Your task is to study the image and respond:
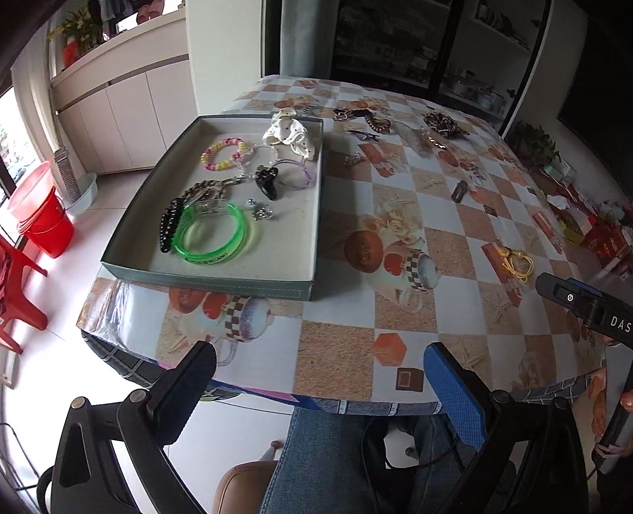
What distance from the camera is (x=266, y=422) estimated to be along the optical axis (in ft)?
1.934

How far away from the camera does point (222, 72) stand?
61.1 cm

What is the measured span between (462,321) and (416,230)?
117 mm

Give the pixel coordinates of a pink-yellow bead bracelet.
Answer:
[224,154]

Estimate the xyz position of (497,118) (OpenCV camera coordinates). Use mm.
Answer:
(920, -733, 871)

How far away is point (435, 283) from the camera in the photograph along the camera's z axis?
0.234 meters

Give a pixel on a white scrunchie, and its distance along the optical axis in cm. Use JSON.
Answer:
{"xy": [290, 134], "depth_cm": 29.6}

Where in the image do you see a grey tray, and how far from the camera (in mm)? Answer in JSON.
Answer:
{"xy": [212, 279], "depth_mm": 179}

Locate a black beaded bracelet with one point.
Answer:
(169, 226)

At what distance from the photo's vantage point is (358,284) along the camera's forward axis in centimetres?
22.8

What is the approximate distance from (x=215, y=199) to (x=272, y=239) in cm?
8.5

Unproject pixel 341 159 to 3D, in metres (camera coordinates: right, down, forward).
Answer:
(0.036, -0.144, 0.343)

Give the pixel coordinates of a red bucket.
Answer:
[43, 222]

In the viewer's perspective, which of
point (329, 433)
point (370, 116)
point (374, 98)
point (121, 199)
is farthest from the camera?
point (121, 199)

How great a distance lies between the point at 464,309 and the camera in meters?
0.219

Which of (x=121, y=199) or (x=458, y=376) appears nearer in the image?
(x=458, y=376)

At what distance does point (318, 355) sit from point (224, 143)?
318 millimetres

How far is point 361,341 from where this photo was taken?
0.196 m

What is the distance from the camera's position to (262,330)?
19.5 centimetres

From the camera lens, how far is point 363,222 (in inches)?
10.74

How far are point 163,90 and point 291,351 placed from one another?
1.149m

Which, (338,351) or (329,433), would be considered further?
(329,433)
